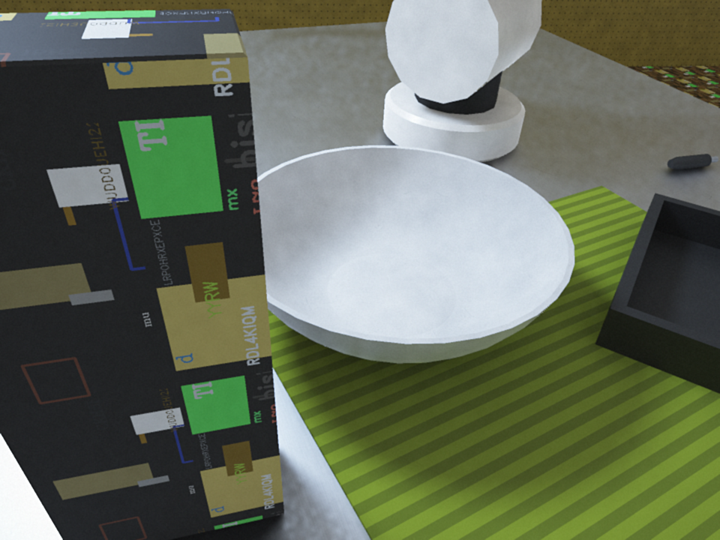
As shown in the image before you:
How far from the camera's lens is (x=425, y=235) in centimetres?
37.4

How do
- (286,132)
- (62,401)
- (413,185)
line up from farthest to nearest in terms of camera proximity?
1. (286,132)
2. (413,185)
3. (62,401)

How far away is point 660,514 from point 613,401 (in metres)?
0.060

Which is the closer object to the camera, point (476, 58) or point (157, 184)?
point (157, 184)

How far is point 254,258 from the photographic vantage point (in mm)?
148

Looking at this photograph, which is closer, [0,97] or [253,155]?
[0,97]

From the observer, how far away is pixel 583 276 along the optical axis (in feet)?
1.191

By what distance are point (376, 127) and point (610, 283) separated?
10.77 inches

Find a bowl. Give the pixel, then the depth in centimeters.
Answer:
(407,252), 36.8 centimeters

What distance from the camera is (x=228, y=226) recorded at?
140 millimetres

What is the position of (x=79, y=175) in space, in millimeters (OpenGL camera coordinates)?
(-62, 21, -123)

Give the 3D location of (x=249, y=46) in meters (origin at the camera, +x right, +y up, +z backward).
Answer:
(-0.142, 0.287, -0.719)

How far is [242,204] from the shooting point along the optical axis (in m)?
0.137

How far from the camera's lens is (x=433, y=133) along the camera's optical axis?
0.470 metres

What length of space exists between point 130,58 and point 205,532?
0.186 meters

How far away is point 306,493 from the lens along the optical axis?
23.8 centimetres

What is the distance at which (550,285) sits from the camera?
0.939 feet

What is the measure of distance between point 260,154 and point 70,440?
34.6 cm
